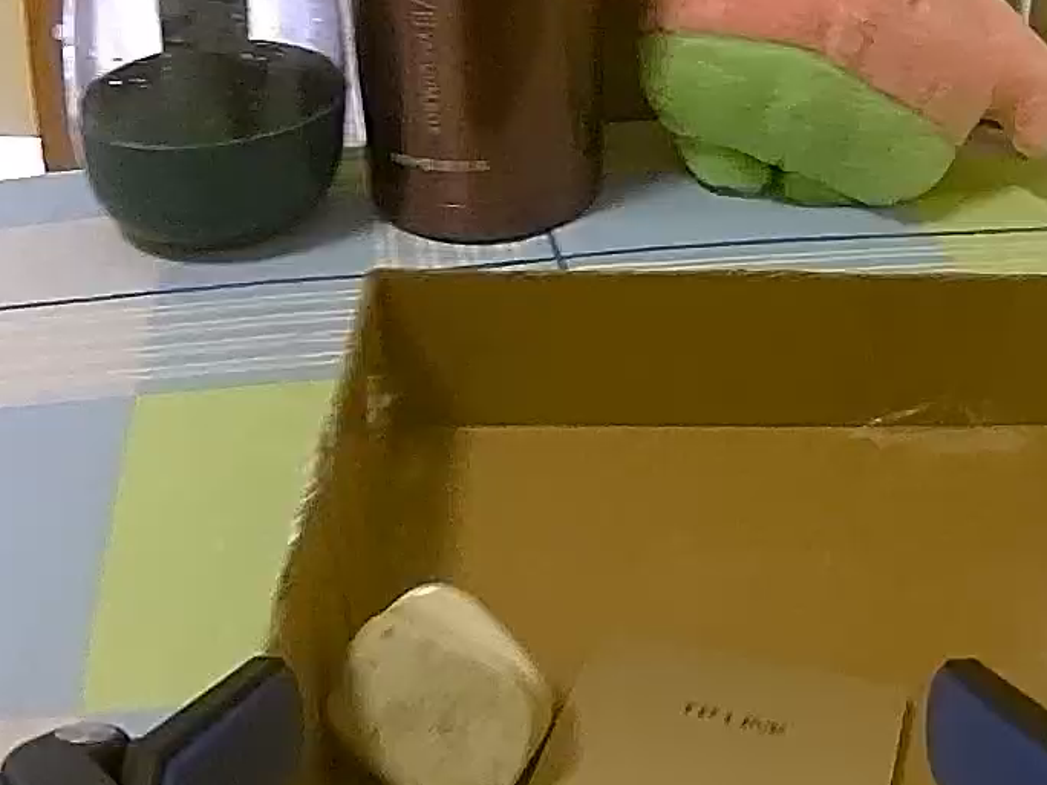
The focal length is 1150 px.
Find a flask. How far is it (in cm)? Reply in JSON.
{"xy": [481, 3], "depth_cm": 43.9}
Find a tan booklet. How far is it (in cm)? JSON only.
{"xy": [711, 771], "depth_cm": 27.2}
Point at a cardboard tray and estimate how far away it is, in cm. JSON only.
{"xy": [801, 343], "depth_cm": 37.0}
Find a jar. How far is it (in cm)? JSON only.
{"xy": [204, 37], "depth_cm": 43.5}
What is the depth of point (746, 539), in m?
0.348
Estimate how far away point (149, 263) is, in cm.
46.9
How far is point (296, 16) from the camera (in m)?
0.453
